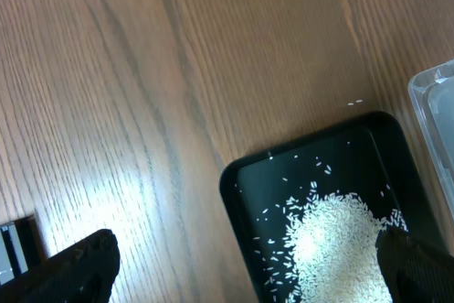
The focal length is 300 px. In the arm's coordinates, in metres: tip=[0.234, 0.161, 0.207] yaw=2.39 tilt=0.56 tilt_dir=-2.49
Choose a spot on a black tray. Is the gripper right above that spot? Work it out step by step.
Black tray: at (363, 147)
Spot straight below the gripper: (222, 190)
Gap right in the picture ≈ 0.152 m
Gap up in the picture ≈ 0.046 m
Picture right, in the arm's axes = (cos(yaw), sin(yaw)) = (cos(2.39), sin(2.39)) = (-0.731, 0.683)
Picture up, in the arm's axes = (-sin(yaw), cos(yaw)) = (-0.683, -0.731)
Move = gap right × picture right + gap up × picture up = 0.152 × (-0.731, 0.683) + 0.046 × (-0.683, -0.731) = (-0.143, 0.070) m
Target = tip + move = (0.234, 0.161) + (-0.143, 0.070) = (0.091, 0.231) m
Distance to move = √((-0.143)² + 0.070²) = 0.159 m
Lined up (within 0.02 m)? 0.159 ≥ 0.02, so no
